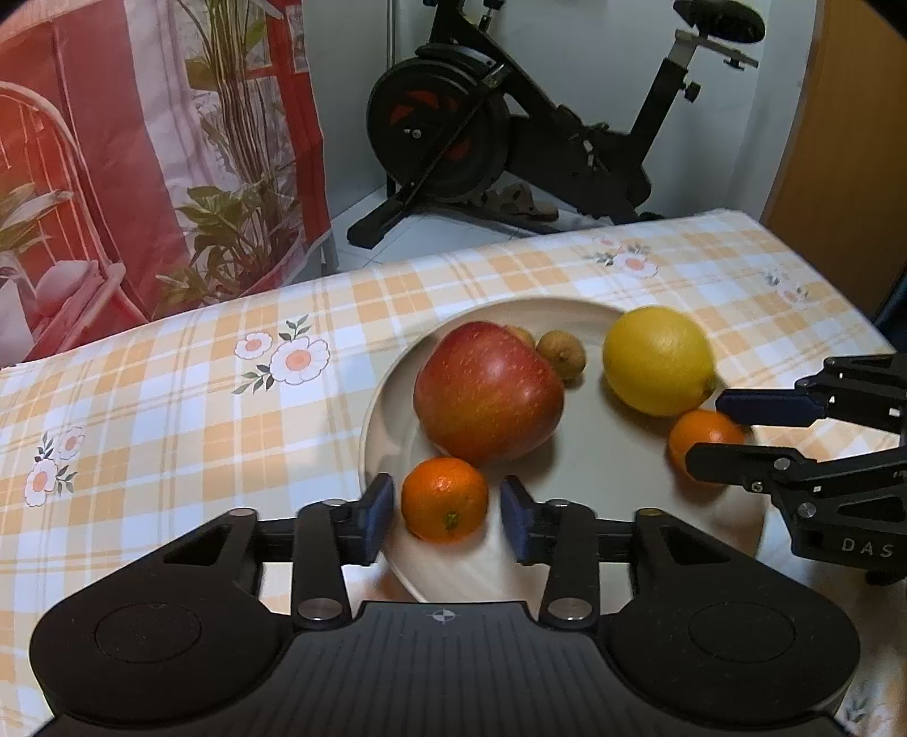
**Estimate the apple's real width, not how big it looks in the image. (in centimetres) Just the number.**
6.0

